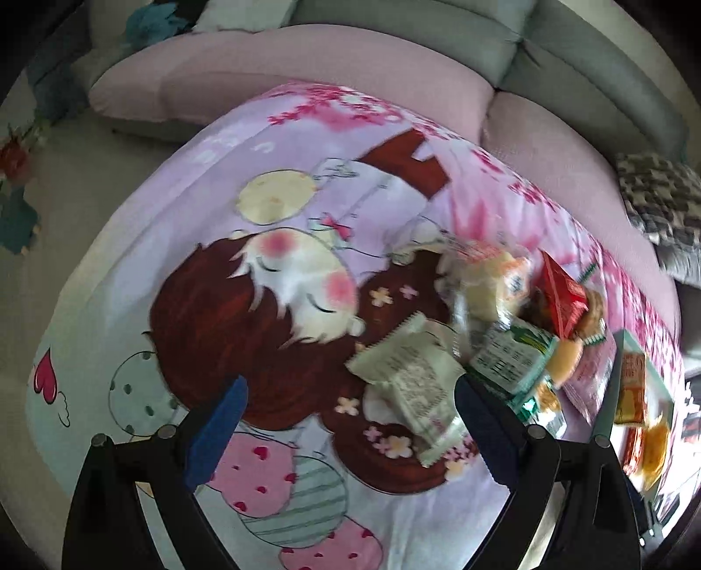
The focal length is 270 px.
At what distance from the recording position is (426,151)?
0.254 m

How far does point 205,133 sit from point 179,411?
27.2 centimetres

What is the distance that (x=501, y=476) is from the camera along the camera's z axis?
6.3 cm

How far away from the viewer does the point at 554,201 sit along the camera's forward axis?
0.298m

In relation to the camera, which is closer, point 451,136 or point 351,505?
point 351,505

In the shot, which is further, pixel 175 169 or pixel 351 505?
pixel 175 169

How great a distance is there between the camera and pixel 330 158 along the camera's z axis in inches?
8.76

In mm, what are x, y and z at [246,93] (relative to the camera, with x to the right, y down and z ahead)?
(-197, -401, 375)

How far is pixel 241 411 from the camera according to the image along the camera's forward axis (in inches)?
3.97

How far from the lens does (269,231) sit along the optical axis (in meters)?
0.185

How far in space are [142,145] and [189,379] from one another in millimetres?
1107

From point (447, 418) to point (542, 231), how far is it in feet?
0.809

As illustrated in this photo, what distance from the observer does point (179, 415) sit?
133 millimetres

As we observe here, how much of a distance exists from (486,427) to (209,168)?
0.275 meters

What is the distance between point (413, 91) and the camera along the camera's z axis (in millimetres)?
349

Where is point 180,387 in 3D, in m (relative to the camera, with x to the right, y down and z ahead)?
(-0.107, 0.054, 0.140)

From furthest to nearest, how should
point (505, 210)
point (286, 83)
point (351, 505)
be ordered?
point (286, 83) → point (505, 210) → point (351, 505)
